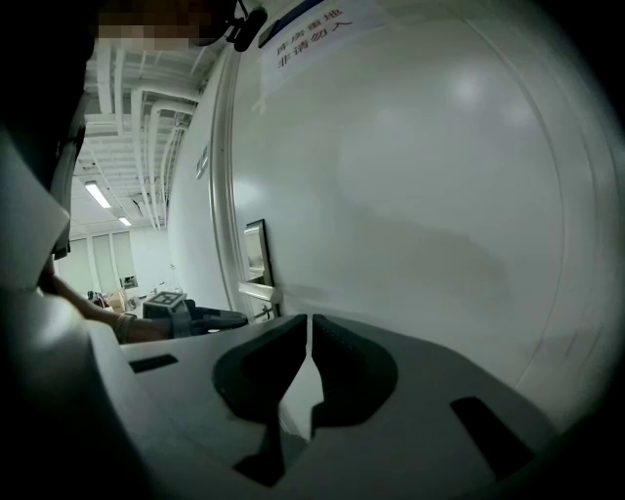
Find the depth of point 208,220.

19.8 in, roughly.

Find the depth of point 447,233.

4.5 in, roughly.

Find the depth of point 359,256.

7.0 in, roughly.

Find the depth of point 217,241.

15.8 in, roughly.

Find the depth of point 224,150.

14.1 in, roughly.

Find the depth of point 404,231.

5.5 in, roughly.

